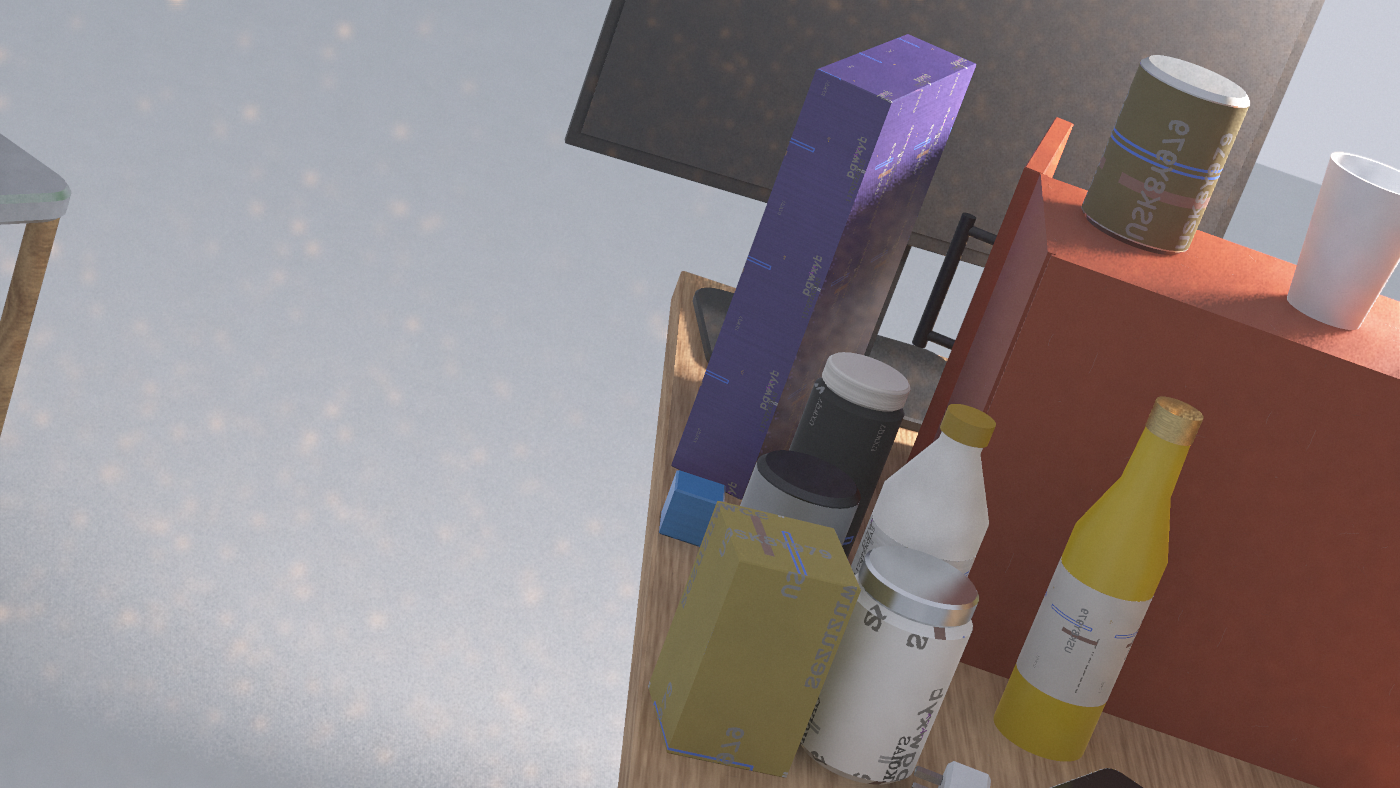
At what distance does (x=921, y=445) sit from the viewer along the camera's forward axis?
202.3 centimetres

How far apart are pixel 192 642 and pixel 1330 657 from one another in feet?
4.697

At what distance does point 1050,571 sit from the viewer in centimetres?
185.0

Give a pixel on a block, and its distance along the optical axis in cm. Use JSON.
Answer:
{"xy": [689, 507], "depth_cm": 189.3}

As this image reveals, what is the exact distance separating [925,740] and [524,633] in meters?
1.563

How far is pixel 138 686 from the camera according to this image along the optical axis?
2.841m

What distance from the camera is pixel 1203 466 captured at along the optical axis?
181.7cm

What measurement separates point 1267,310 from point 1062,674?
10.49 inches

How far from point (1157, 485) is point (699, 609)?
29.7 cm

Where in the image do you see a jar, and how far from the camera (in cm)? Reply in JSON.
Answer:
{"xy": [891, 666], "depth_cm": 164.6}

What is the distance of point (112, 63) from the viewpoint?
4.496 metres

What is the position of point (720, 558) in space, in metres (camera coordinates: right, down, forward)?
(0.011, 0.091, 1.624)

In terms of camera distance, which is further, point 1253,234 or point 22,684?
point 1253,234

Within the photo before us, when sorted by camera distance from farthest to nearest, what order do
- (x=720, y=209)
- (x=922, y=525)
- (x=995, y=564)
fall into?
(x=720, y=209), (x=995, y=564), (x=922, y=525)

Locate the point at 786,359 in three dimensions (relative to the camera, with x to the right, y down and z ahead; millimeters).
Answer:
(58, -23, 1961)

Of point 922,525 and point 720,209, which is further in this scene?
point 720,209

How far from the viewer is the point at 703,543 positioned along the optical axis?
166.2 cm

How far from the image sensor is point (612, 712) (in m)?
3.118

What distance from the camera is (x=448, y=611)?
10.511 ft
